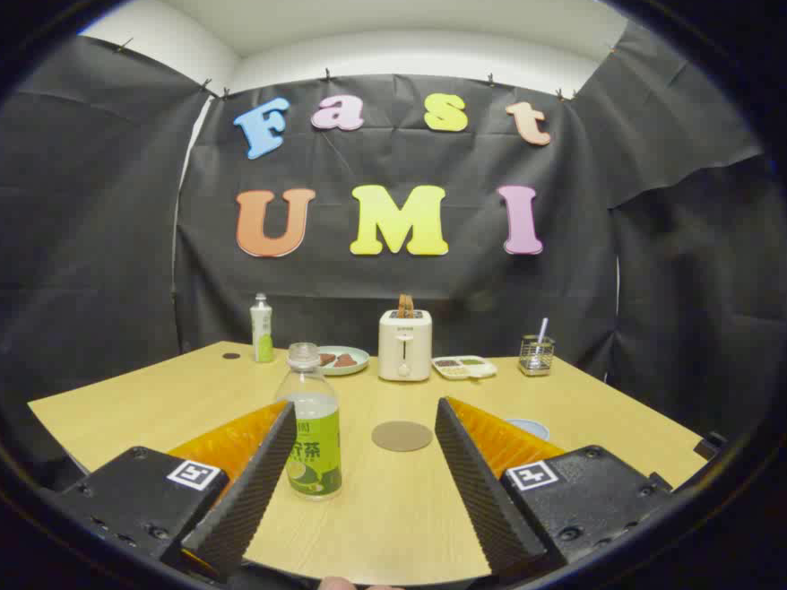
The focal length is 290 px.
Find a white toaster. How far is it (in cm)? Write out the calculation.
Position in the image: (404, 344)
Edge pixels: (378, 345), (431, 345)
Apparent size = 431 - 378 = 53 px
Actual size ≈ 12.1 cm
Depth = focal length · actual size / apparent size = 290 · 12.1 / 53 = 66.2 cm
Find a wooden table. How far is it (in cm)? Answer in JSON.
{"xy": [148, 403], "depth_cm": 36.1}
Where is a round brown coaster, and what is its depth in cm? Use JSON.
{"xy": [402, 437], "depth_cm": 37.6}
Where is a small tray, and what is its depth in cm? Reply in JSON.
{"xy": [463, 368], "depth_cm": 67.7}
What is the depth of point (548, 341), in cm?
64.2
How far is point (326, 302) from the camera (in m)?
0.96
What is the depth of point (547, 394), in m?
0.49
